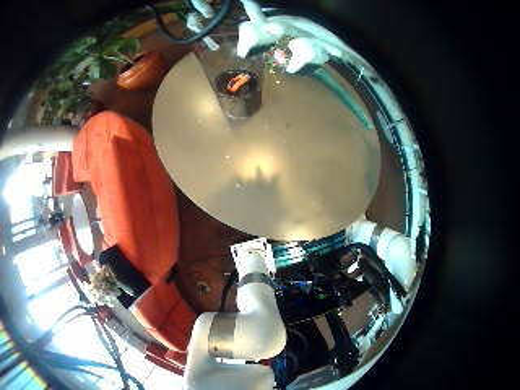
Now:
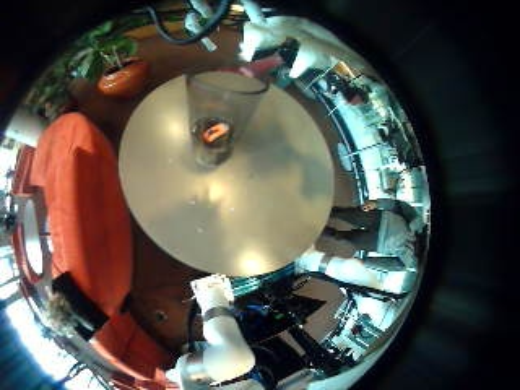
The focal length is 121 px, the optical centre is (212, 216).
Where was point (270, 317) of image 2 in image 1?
[312, 296]
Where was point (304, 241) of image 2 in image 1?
[356, 204]
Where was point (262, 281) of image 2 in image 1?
[308, 253]
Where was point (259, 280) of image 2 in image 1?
[305, 251]
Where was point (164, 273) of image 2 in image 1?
[209, 246]
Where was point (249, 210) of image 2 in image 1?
[291, 162]
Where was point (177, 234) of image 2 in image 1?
[214, 192]
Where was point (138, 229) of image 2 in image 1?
[183, 205]
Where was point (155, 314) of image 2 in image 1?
[197, 286]
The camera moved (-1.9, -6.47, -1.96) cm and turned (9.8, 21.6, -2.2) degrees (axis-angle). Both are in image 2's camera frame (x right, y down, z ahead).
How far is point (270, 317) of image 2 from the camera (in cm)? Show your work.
Match in image 1: (312, 296)
Lens distortion: too large to triangulate
Depth by eye ≈ 36.6 cm
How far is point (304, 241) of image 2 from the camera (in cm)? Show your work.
Match in image 1: (356, 204)
Lens distortion: too large to triangulate
Depth by eye ≈ 38.9 cm
